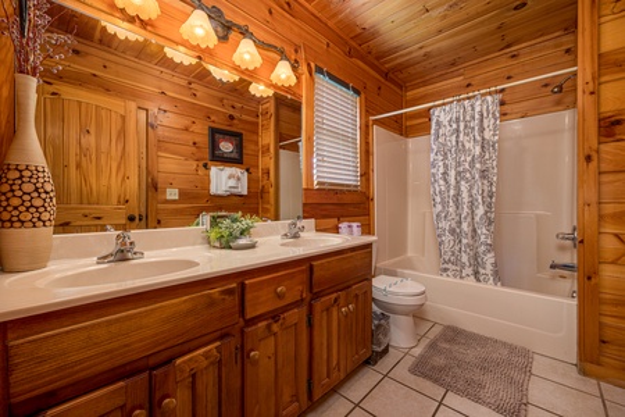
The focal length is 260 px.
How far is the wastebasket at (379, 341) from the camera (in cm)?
176.7
